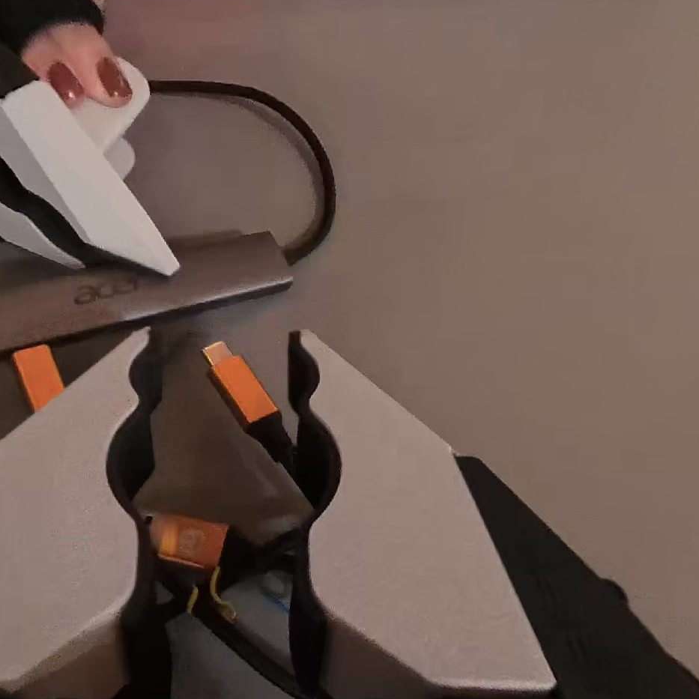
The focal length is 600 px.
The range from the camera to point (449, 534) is 8.4 cm.
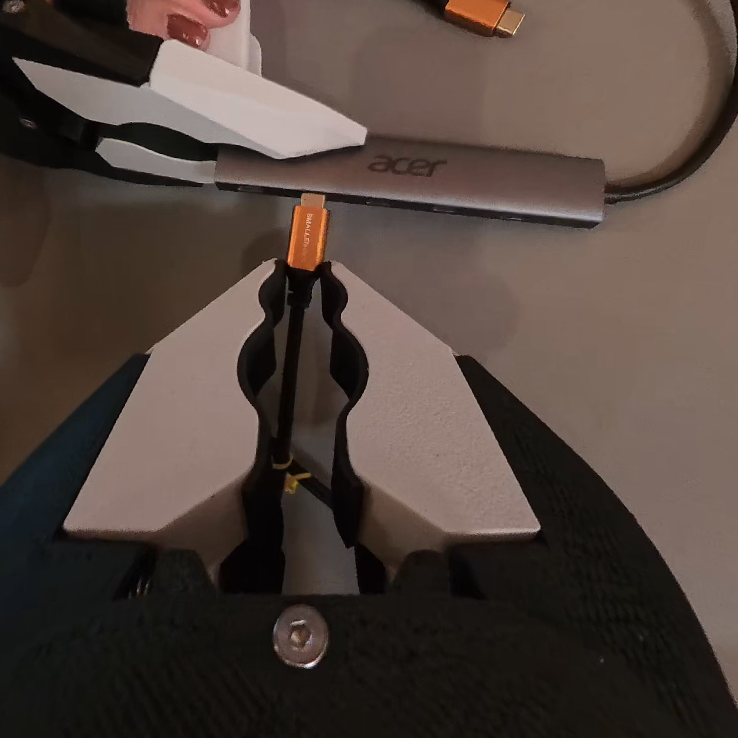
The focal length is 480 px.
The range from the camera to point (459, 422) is 8.5 cm.
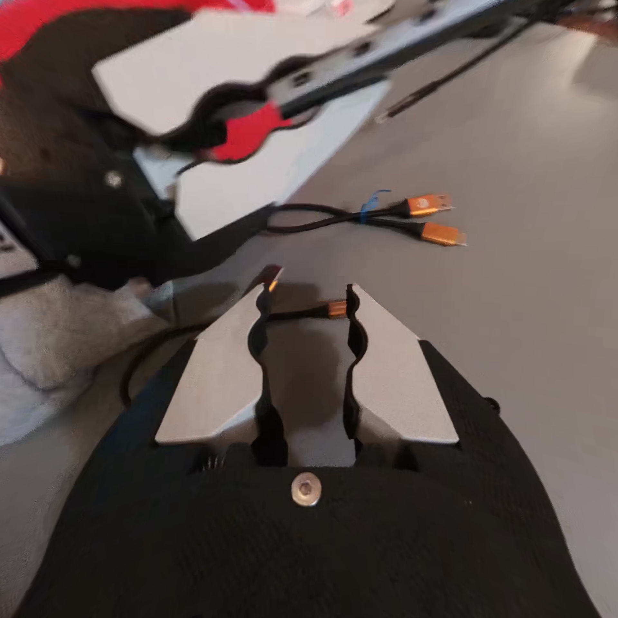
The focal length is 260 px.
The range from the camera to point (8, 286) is 9.3 cm.
